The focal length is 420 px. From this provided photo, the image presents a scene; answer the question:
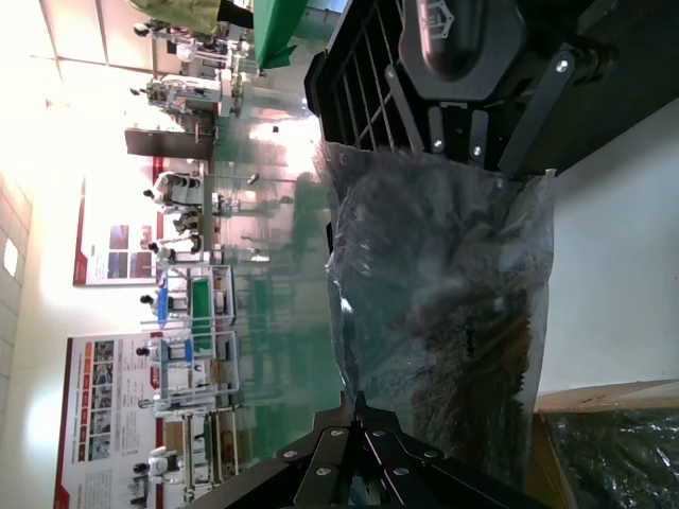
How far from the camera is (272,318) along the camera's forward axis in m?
4.565

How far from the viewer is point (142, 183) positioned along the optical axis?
685.4cm

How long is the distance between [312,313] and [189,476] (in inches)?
143.66

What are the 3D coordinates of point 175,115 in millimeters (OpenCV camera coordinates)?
(-2493, -2128, 6415)

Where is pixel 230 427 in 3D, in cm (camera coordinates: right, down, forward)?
(-143.9, 238.7, 563.4)

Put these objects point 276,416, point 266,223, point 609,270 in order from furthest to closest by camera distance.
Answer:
point 266,223 > point 276,416 > point 609,270

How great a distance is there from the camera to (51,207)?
6426 millimetres

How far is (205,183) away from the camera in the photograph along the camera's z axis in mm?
4490

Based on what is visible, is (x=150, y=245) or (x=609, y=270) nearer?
(x=609, y=270)

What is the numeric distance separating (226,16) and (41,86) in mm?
4233

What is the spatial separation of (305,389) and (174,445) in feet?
10.606

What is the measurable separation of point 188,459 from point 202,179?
3754 millimetres

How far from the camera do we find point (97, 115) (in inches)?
267.91

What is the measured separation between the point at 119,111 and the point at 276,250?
14.842ft

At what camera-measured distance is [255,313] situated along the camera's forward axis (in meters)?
5.217

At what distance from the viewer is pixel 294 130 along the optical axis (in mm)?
3849

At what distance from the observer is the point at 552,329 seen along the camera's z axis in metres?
0.436

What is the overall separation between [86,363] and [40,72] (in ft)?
14.446

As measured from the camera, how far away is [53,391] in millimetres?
5854

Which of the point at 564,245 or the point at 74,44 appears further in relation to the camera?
the point at 74,44

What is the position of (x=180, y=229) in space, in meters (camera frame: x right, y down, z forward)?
(-1.710, -0.251, 4.568)

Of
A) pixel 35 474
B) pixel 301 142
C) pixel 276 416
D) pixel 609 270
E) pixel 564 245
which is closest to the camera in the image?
pixel 609 270

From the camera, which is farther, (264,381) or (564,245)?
(264,381)
